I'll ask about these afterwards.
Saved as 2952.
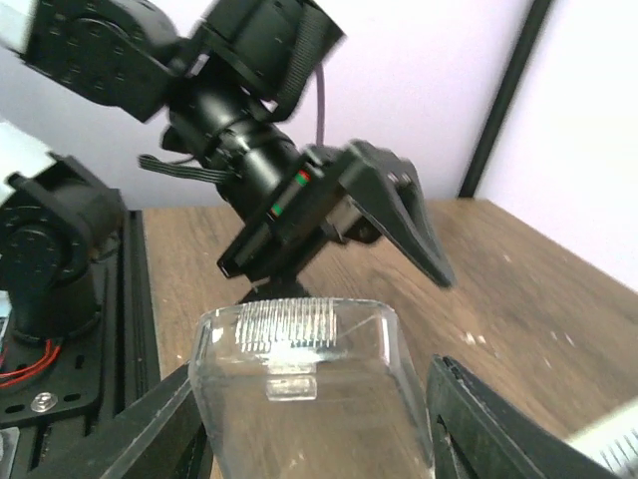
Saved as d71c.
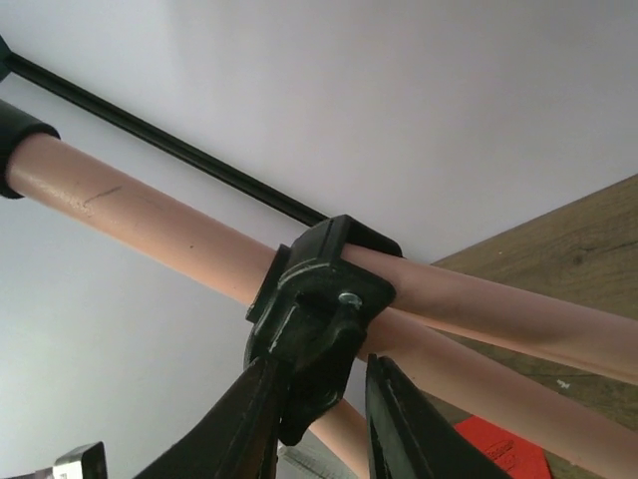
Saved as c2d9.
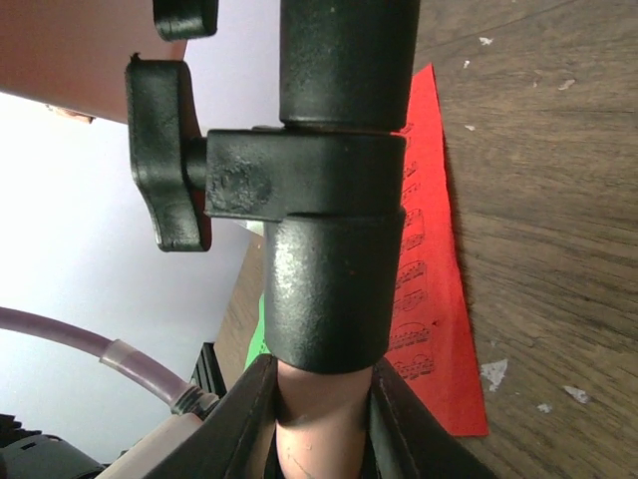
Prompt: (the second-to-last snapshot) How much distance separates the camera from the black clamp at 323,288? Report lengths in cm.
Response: roughly 9.9 cm

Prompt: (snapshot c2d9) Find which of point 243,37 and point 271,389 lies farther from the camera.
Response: point 243,37

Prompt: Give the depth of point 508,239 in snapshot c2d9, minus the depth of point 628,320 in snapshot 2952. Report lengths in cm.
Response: -31.0 cm

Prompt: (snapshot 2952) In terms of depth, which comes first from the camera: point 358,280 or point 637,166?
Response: point 358,280

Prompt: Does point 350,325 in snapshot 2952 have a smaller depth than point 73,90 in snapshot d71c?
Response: yes

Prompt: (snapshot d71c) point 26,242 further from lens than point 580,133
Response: yes

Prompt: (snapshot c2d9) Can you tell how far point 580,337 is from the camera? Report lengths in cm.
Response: roughly 17.9 cm

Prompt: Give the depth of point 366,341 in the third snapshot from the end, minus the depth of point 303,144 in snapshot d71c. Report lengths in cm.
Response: -56.1 cm

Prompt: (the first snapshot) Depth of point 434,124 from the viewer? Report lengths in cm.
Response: roughly 78.8 cm

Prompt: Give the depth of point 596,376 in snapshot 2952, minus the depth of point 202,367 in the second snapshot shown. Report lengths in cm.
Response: -28.5 cm

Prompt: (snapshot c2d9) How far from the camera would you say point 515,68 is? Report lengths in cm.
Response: roughly 25.7 cm

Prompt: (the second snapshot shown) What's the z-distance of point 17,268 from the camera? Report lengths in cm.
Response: roughly 67.8 cm

